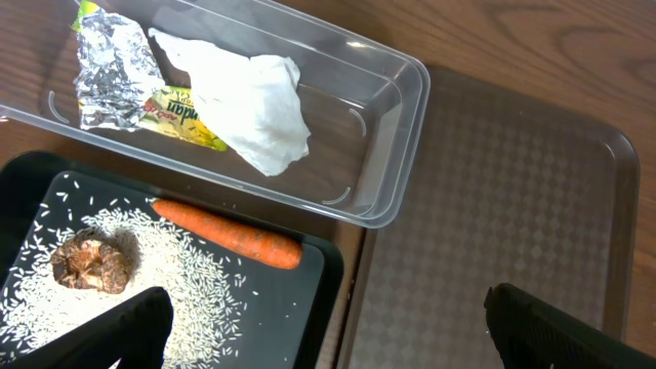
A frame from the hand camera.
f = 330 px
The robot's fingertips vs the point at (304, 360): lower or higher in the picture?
The robot's fingertips are higher in the picture.
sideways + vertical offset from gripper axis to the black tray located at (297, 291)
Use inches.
In the gripper's frame, pointing the fingers straight at the black tray located at (297, 291) calls for a shift of 1.2in left and 6.0in down.
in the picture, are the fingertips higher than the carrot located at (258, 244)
No.
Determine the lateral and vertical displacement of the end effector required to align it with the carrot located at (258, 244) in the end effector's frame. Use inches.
To center the carrot located at (258, 244) on the tool axis, the gripper moves 2.4in left and 3.9in down.
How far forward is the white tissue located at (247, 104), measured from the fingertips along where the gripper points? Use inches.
8.7in forward.
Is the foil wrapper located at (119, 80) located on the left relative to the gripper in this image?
Yes
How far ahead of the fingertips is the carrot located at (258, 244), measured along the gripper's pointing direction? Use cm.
16.1cm along the approach axis.
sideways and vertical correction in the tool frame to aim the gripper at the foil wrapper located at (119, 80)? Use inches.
It's 7.1in left and 1.1in up in the gripper's frame.
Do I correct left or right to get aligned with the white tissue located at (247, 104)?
Left.
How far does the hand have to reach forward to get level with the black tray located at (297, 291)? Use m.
That'd be 0.163m.
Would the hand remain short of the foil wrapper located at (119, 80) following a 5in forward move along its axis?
Yes
